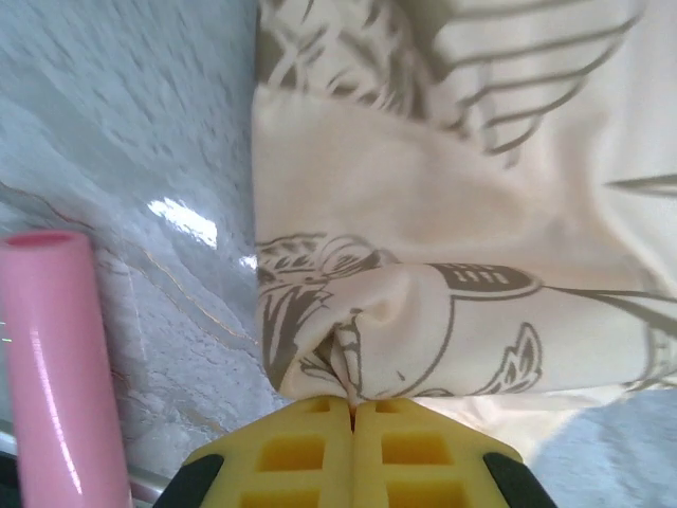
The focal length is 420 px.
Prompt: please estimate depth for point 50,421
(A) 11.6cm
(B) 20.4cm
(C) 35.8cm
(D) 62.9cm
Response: A

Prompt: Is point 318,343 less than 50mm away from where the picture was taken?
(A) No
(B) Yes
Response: A

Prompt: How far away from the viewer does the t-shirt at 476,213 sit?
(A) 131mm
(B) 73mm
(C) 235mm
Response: A

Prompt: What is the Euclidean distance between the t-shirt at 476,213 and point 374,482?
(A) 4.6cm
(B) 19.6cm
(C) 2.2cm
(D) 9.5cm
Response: D

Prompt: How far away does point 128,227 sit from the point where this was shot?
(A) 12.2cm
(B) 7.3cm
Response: A

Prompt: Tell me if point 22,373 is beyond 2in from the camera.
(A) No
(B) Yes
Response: B

